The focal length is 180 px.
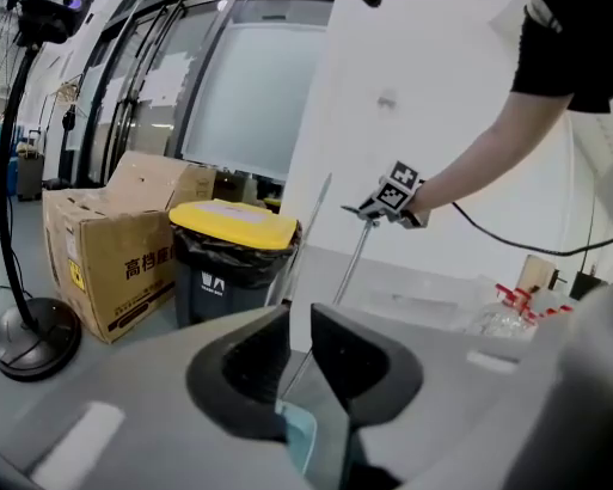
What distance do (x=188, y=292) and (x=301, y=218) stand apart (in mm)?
541

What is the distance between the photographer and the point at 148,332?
555mm

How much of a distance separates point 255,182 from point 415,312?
4.848ft

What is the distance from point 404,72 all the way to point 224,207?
1.061 meters

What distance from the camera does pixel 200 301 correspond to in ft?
1.773

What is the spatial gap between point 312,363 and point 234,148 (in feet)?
4.348

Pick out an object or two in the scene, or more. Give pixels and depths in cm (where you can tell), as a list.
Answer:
- brown box (110, 250)
- bin (222, 273): 48.3 cm

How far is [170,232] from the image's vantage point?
673 millimetres

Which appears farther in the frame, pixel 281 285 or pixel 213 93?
pixel 213 93

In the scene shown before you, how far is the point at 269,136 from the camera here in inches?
40.48

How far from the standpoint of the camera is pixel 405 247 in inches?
32.26

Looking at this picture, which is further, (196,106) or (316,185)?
(196,106)

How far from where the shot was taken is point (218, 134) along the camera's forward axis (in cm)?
104.2

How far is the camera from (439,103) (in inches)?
24.70

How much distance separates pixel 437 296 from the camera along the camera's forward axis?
65.8 centimetres

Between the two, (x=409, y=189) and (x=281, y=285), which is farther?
(x=281, y=285)

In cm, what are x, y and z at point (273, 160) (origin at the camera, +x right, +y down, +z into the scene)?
(-21.5, -54.6, 107.2)

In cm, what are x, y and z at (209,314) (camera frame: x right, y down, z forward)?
(-32.4, 24.7, 55.7)
